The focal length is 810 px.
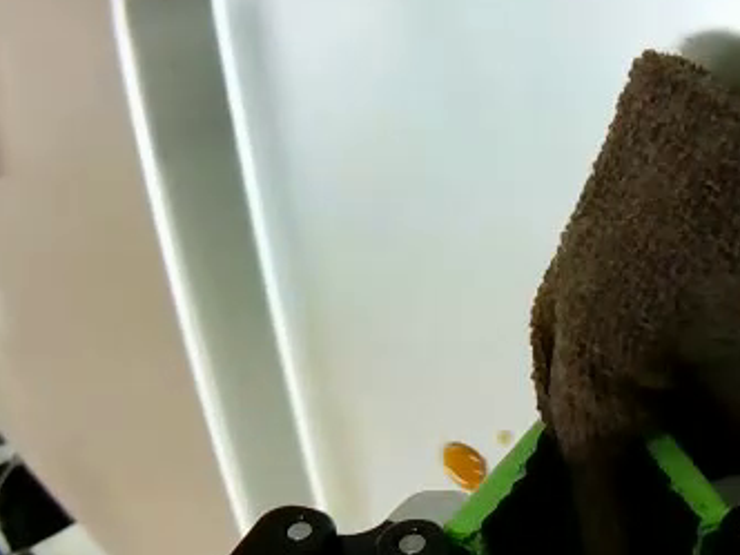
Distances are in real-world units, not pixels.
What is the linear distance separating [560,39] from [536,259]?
0.048 m

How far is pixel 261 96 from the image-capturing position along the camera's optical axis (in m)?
0.219

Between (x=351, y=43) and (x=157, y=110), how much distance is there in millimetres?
70

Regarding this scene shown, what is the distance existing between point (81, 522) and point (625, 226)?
662 millimetres

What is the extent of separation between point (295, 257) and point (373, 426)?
0.182ft

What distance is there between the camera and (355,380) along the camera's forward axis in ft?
0.781

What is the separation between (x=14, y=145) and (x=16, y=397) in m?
0.324

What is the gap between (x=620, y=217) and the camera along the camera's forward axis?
10.9 centimetres

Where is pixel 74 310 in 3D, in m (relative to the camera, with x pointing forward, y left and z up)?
(0.422, 0.160, -0.020)

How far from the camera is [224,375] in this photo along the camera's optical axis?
0.259 metres

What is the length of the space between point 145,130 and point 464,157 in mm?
102

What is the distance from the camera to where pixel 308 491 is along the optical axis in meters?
0.284

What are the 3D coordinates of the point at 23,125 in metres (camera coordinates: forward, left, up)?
(0.383, 0.177, 0.073)

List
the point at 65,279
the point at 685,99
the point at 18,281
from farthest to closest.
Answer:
the point at 18,281 > the point at 65,279 > the point at 685,99

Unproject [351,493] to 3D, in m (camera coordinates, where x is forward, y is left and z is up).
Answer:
(0.268, 0.007, -0.073)

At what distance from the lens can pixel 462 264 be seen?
0.608 ft

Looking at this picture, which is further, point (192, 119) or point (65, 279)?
point (65, 279)

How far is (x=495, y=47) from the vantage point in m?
0.155

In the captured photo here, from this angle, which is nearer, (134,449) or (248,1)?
(248,1)

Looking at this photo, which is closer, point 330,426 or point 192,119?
point 192,119

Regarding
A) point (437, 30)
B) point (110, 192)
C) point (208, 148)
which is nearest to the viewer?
point (437, 30)

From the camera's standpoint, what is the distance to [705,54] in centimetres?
12.3

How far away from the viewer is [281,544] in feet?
0.338
